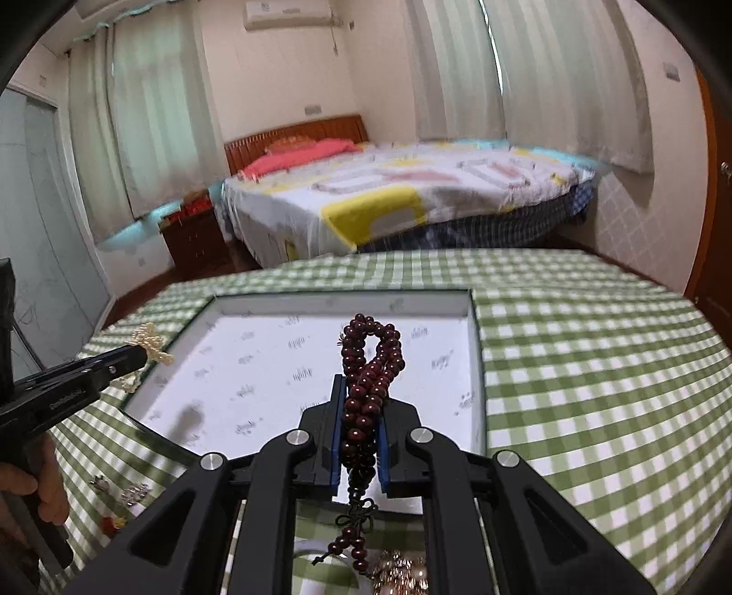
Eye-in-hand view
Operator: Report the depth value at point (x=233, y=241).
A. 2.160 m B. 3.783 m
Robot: A
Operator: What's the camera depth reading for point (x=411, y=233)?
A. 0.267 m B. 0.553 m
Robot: B
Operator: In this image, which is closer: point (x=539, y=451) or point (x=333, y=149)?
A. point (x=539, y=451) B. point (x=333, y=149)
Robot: A
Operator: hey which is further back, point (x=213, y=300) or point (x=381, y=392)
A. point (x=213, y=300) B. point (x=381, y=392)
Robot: A
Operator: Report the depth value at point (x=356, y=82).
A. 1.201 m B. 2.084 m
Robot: B
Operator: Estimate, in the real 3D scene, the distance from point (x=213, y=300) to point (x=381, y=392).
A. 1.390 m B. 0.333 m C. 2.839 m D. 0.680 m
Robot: B
